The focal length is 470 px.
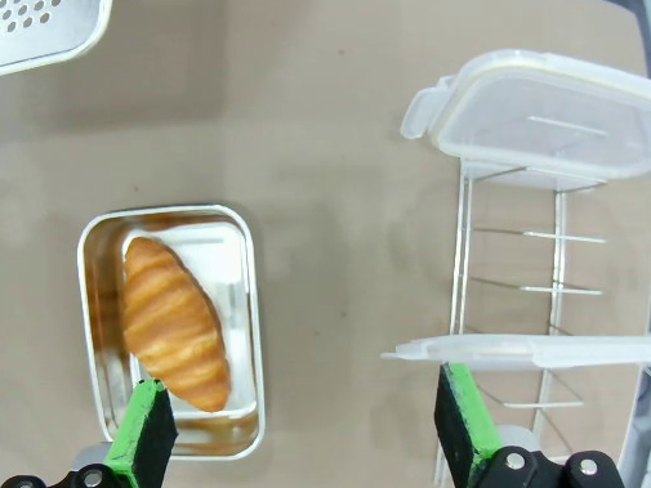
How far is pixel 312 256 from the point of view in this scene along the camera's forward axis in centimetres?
36.4

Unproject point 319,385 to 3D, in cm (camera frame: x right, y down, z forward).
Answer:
(-0.5, 11.5, 36.9)

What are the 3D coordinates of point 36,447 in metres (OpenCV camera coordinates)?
(-0.277, 0.194, 0.361)

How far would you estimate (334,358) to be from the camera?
0.368 m

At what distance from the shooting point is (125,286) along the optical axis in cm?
32.9

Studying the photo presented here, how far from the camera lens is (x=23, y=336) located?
1.168 feet

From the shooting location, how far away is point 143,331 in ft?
1.037

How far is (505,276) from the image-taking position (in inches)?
14.60

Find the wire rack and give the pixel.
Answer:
(514, 278)

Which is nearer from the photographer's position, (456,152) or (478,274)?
(456,152)

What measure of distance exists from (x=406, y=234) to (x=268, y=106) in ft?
0.485

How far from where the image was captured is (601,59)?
0.367 m

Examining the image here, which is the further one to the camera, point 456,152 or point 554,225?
point 554,225

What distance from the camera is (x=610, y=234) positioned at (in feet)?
1.226

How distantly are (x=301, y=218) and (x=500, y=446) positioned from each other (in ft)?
0.925

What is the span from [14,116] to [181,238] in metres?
0.200

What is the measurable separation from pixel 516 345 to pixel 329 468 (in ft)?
0.754

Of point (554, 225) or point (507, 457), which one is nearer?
point (507, 457)
